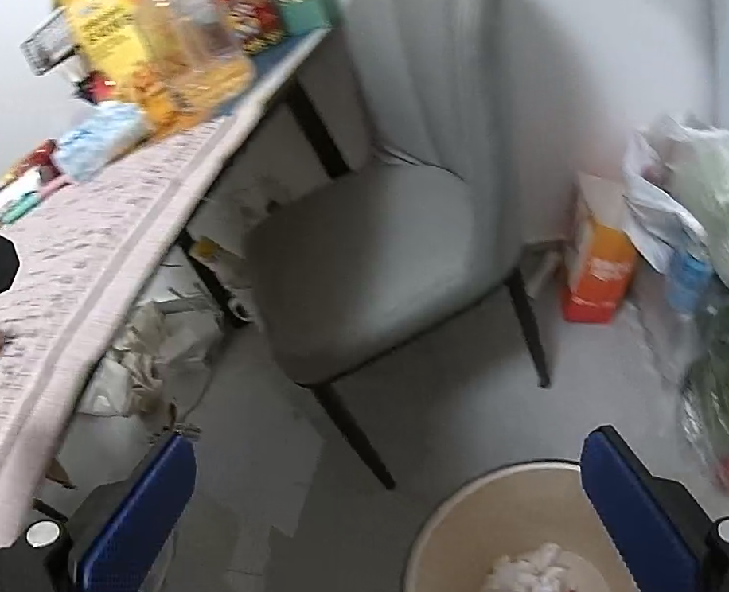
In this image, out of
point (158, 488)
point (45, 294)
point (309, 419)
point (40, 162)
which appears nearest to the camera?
point (158, 488)

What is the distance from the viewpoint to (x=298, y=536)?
91.6 cm

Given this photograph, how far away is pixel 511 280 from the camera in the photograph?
775 mm

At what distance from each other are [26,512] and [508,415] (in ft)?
2.920

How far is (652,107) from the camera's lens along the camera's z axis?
2.737 feet

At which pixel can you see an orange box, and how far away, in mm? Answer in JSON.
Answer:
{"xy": [602, 263], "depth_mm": 890}

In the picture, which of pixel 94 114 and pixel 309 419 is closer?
pixel 94 114

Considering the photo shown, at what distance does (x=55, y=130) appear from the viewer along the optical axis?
113.0 cm

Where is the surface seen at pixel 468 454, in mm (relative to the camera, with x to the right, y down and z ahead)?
(202, 313, 915)

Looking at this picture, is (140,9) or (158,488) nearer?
(158,488)

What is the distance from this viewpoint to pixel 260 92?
21.87 inches

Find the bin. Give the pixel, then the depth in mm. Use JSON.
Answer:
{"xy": [449, 543], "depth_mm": 450}

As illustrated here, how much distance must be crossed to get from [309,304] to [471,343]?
1.692 feet

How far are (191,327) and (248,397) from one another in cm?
34.7

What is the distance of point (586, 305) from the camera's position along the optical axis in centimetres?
98.0

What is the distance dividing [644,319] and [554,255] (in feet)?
0.947

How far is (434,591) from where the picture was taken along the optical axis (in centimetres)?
42.7

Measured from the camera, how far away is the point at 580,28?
2.508ft

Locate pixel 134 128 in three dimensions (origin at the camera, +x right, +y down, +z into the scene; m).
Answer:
(-0.318, -0.228, 0.592)
